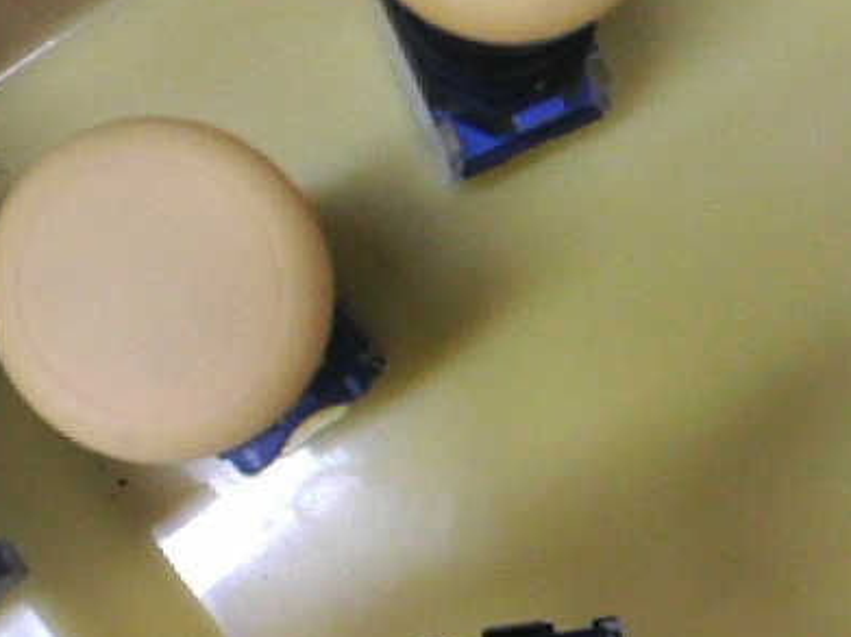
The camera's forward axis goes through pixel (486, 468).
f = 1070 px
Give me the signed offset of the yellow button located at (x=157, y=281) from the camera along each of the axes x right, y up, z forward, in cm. [-3.7, 2.1, 12.2]
